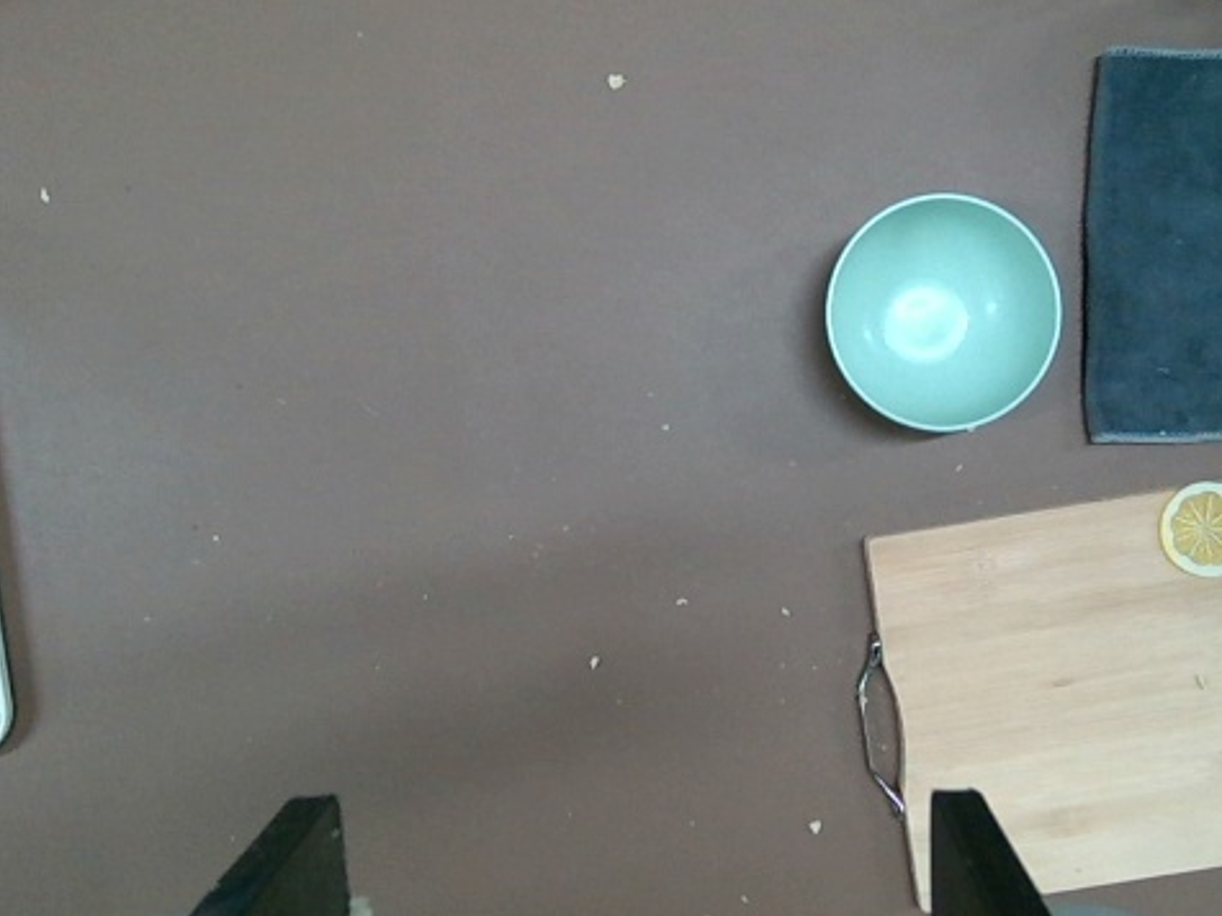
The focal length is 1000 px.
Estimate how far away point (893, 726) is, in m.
0.614
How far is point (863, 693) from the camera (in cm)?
61.4
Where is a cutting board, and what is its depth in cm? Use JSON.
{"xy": [1079, 680], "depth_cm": 60.6}
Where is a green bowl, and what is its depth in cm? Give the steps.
Pixel: (942, 302)
Opposite edges: (861, 229), (1026, 395)
Apparent size = √((1026 − 861)² + (395 − 229)²) = 234 px
Physical size ≈ 13.4 cm
Distance from the camera = focal length × physical size ÷ apparent size = 1000 × 13.4 ÷ 234 = 57.3 cm
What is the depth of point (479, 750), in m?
0.619
